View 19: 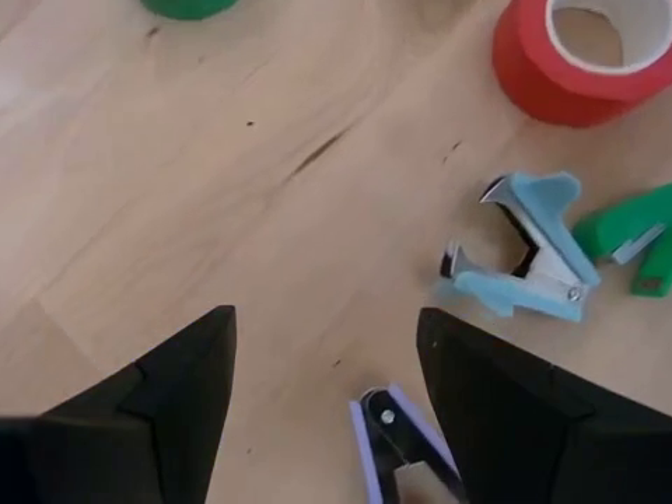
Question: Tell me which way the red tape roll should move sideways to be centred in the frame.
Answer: left

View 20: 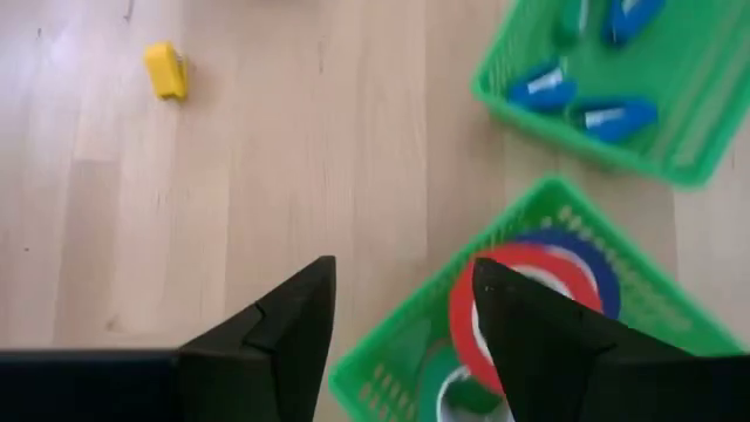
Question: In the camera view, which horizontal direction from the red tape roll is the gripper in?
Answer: left

